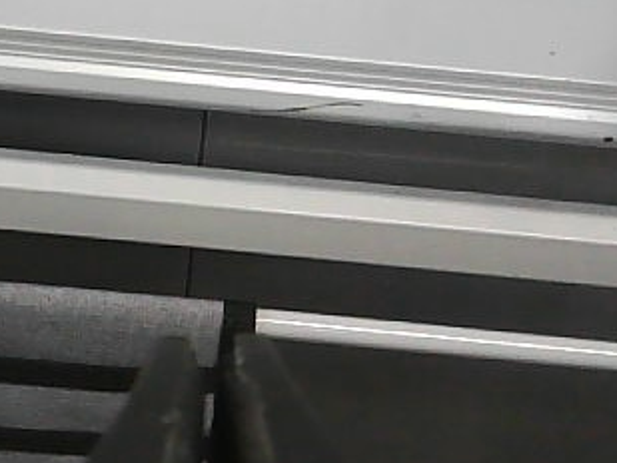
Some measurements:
Tell me the distance between the point at 436,340 and the point at 102,122.
a: 26.5cm
b: 14.6cm
c: 8.0cm
d: 48.3cm
-> b
Which one is closer up, the point at 614,174 or the point at 270,426?
a: the point at 270,426
b: the point at 614,174
-> a
From the viewpoint of this shot, is the point at 248,216 under 65cm away?
a: Yes
b: No
-> a
Which has the larger depth value, the point at 284,108 or the point at 436,340?
a: the point at 436,340
b: the point at 284,108
-> a
